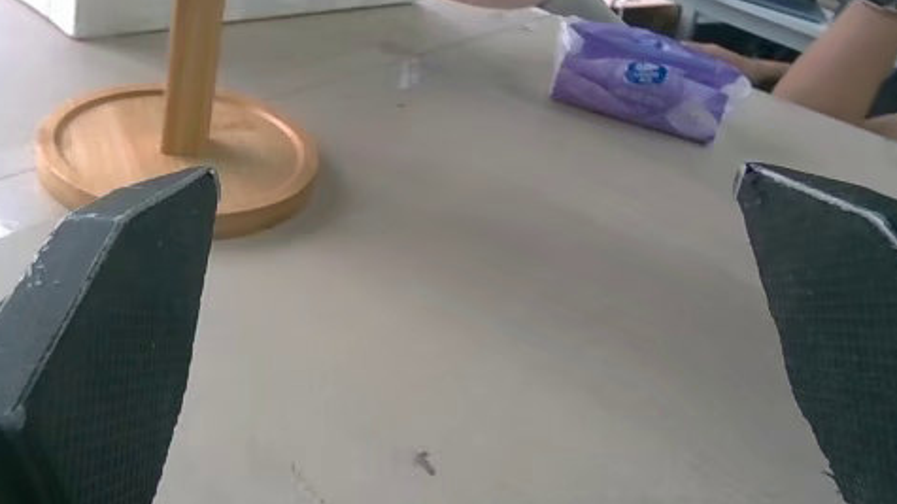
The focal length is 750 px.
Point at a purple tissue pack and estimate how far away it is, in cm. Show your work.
Position in the image: (624, 72)
Edge pixels: (561, 54), (730, 102)
Size in pixels = sqrt((730 - 561)^2 + (102 - 54)^2) = 176 px
Real size: about 12.0 cm
Distance from the camera = focal length * real size / size in pixels = 750 * 12.0 / 176 = 51.1 cm
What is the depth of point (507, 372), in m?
0.26
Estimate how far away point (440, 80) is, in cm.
51.7
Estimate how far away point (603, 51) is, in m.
0.53
